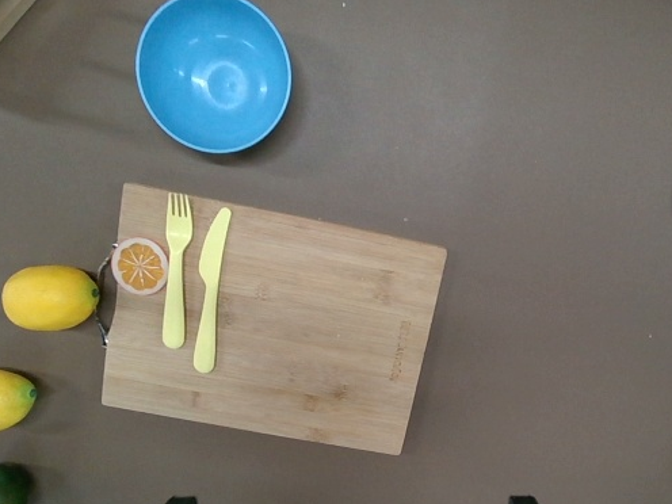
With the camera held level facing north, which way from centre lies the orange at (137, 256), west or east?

West

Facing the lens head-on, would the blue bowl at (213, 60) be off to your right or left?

Right

